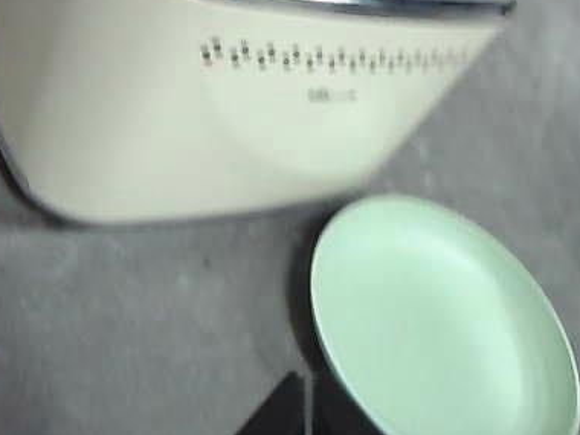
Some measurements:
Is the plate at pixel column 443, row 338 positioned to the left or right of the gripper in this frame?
My answer: right.
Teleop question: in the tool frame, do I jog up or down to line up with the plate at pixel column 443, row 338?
It's down.
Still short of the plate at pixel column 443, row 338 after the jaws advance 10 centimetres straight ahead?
yes
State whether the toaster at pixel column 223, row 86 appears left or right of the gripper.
It's left for the toaster at pixel column 223, row 86.
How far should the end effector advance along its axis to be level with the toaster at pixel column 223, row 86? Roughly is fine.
8 inches along the approach axis.
